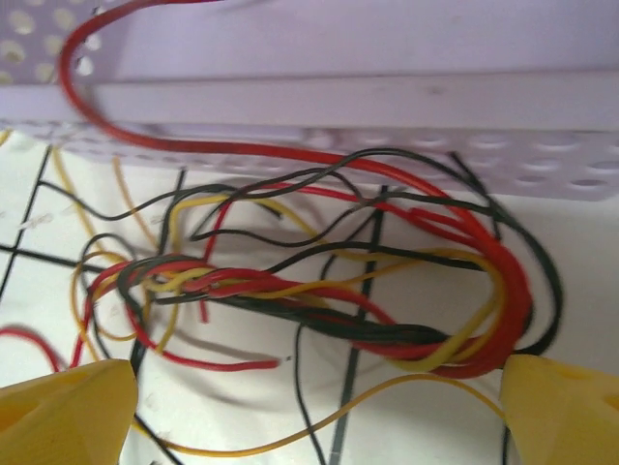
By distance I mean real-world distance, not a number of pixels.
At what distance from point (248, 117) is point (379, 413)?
0.109 meters

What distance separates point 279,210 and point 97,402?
0.101 meters

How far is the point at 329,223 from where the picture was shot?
0.158 meters

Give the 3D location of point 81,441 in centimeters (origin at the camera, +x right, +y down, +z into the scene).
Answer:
(-4.4, 4.0, 7.4)

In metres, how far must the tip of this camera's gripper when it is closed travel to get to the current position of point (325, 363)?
0.055

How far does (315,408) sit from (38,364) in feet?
0.483

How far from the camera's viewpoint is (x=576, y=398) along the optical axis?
0.068 metres

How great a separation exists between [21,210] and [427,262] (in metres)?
0.225

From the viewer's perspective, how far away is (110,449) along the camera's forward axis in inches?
3.29

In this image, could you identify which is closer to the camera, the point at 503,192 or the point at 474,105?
the point at 474,105

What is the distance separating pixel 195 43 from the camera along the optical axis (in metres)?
0.201

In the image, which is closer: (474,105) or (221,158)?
(474,105)

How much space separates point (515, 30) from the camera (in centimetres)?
14.9

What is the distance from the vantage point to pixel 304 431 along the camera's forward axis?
14.3 cm

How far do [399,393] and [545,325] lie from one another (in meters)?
0.054

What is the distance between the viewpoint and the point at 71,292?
192 millimetres

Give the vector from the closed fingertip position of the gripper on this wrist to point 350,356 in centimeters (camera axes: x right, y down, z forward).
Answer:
(1.3, 1.1, 5.0)

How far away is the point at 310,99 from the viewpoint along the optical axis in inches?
3.25

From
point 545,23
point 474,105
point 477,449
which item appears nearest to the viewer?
point 474,105

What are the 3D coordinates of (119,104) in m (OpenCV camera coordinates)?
(-0.054, -0.038, 0.108)

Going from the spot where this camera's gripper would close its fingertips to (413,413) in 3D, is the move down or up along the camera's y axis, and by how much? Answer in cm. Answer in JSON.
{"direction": "down", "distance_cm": 2.7}

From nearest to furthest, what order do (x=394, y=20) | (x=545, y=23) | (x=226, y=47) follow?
1. (x=545, y=23)
2. (x=394, y=20)
3. (x=226, y=47)

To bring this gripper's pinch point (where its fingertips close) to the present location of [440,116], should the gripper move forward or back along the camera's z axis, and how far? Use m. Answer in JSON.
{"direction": "back", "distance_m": 0.019}

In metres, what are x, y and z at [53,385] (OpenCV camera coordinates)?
(-0.052, 0.030, 0.077)

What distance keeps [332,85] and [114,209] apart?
15.9cm

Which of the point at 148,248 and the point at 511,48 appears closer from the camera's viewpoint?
the point at 511,48

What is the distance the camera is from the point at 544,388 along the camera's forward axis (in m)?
0.076
